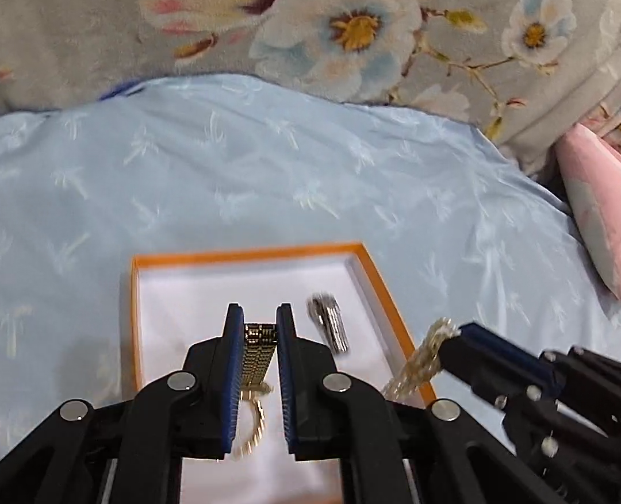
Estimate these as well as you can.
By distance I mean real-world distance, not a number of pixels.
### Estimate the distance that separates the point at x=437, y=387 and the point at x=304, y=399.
Approximately 25.6 cm

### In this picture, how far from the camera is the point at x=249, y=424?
Approximately 22.5 cm

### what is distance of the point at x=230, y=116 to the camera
Approximately 37.9 cm

